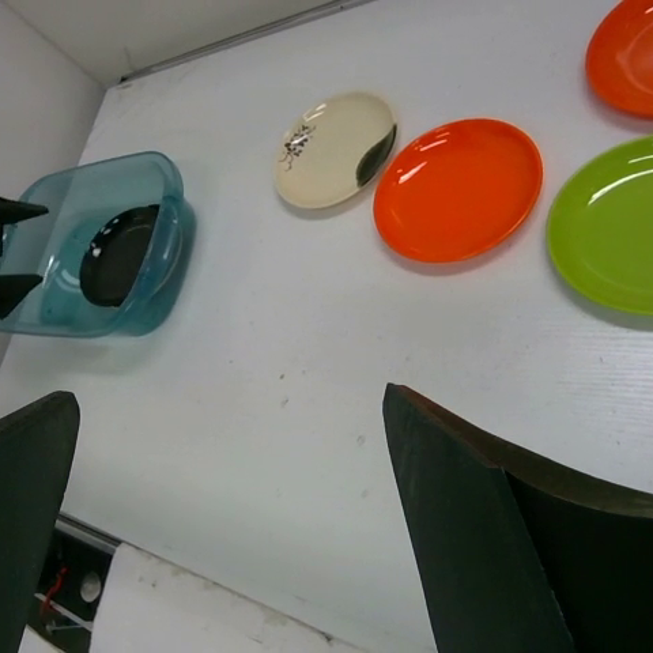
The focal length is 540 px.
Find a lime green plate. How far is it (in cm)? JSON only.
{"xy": [614, 231], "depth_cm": 41.0}
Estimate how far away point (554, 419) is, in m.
0.394
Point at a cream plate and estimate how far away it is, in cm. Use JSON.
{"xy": [338, 146], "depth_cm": 60.5}
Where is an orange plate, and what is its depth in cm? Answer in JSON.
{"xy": [459, 189], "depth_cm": 49.9}
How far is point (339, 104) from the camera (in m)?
0.622
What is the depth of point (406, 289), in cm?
49.9
